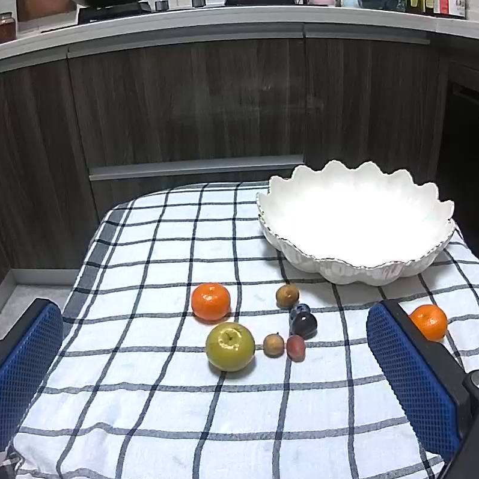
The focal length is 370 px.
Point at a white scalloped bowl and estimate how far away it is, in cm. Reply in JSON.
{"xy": [347, 225], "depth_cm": 54.0}
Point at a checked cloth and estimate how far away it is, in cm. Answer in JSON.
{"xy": [146, 459], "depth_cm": 24.3}
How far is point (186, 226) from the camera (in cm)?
57.8
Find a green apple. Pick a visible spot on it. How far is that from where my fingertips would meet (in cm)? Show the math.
Where the fingertips would meet: at (213, 293), depth ≈ 13.1 cm
Green apple: at (230, 345), depth ≈ 31.6 cm
Ahead = object depth - fingertip depth = 31.6 - 13.1 = 18.5 cm
Right of the fingertips ≈ 1.5 cm
Down from the fingertips ≈ 9.9 cm
Distance = sqrt(ahead^2 + right^2 + down^2) = sqrt(18.5^2 + 1.5^2 + 9.9^2) = 21.0 cm
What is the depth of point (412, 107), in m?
0.88
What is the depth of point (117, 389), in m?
0.31
